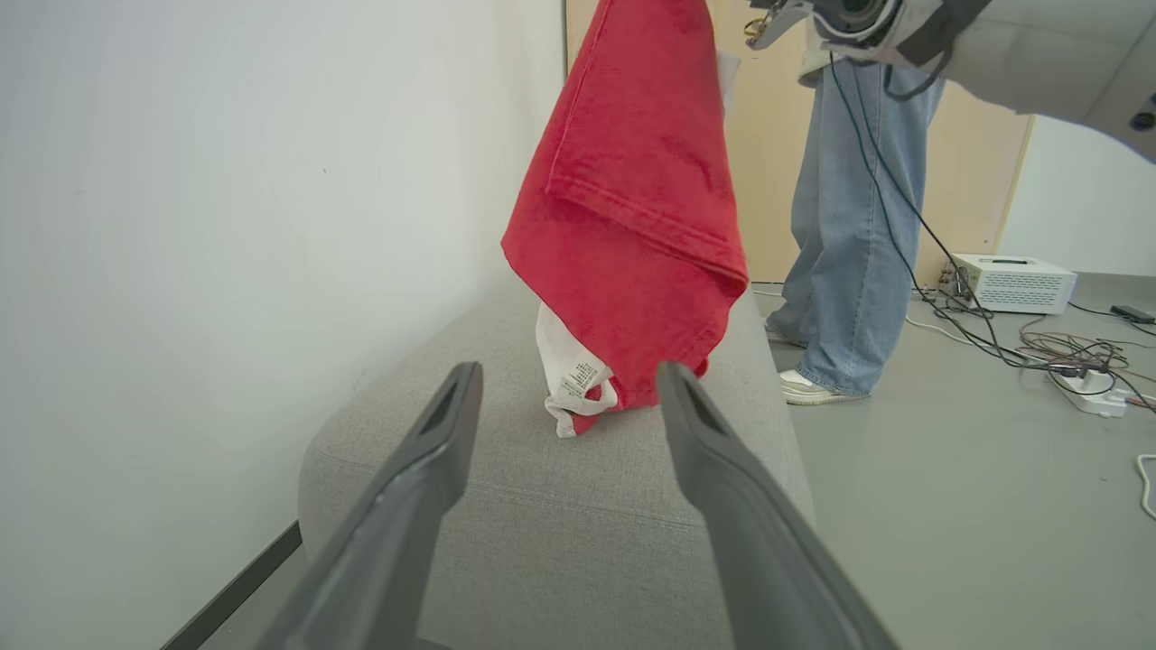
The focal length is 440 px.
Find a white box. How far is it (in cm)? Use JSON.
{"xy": [1011, 283], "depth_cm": 168.8}
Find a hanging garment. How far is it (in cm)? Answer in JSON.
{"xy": [631, 208], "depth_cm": 34.2}
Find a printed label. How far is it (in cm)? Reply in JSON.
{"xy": [571, 375], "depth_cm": 41.6}
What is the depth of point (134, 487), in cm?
55.7
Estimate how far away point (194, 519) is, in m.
0.637
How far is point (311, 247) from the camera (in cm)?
78.3
